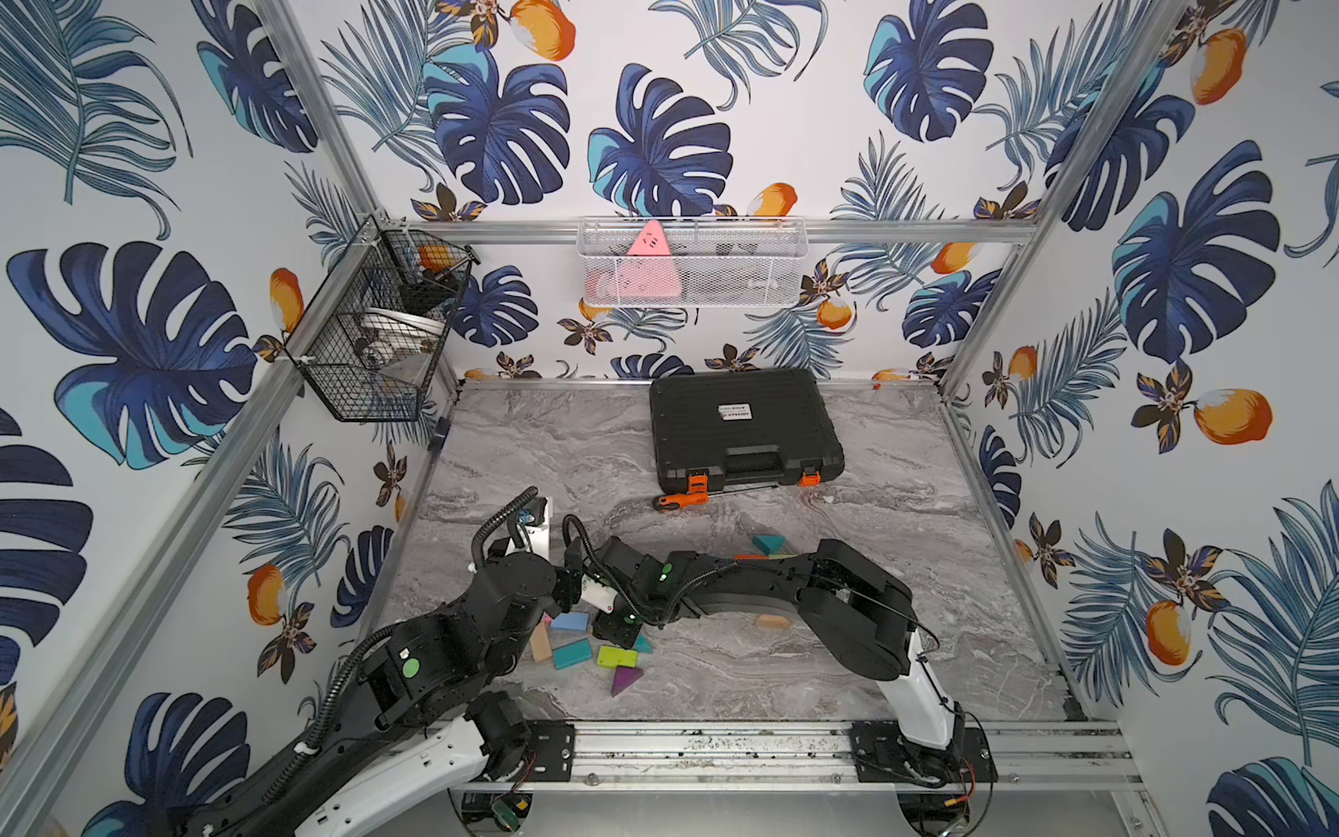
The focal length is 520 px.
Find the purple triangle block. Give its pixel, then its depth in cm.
(624, 676), 81.6 cm
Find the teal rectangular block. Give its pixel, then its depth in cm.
(573, 653), 84.7 cm
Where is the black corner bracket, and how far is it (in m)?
(444, 423), 1.163 m
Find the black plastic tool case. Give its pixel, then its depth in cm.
(717, 427), 108.5 cm
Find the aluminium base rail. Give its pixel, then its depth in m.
(609, 755), 0.772 m
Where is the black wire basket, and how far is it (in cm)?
(366, 347), 84.9 cm
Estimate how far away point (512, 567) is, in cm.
49.5
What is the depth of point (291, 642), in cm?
75.2
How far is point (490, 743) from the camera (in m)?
0.636
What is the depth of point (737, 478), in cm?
102.2
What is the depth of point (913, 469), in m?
1.092
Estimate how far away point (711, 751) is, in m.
0.770
